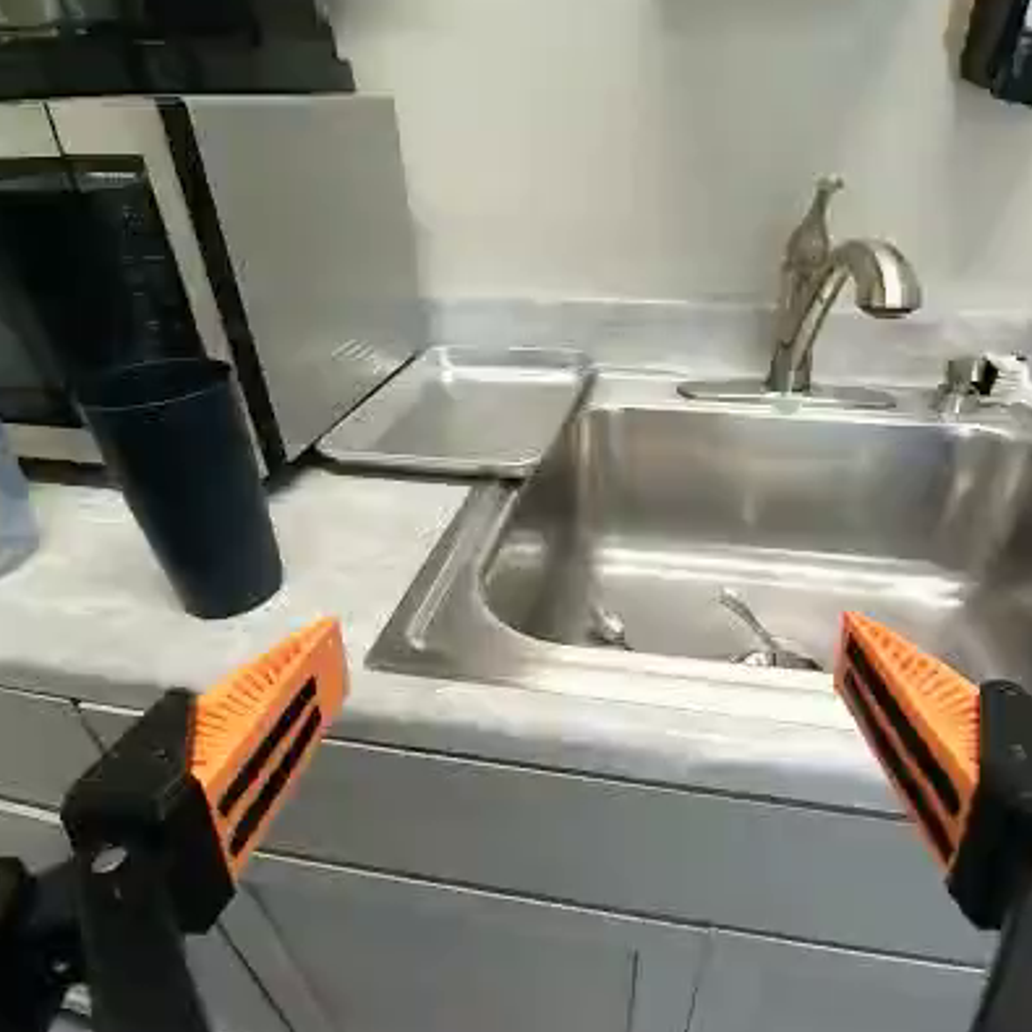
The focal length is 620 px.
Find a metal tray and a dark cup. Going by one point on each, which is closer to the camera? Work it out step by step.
Metal tray: pixel (466, 411), depth ~ 74.6 cm
Dark cup: pixel (163, 419), depth ~ 35.8 cm
Depths: 35.8 < 74.6
Closer: dark cup
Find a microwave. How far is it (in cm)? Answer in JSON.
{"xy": [111, 231], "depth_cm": 44.2}
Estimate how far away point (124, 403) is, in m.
0.402
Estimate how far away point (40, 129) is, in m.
0.410
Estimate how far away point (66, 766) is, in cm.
46.8
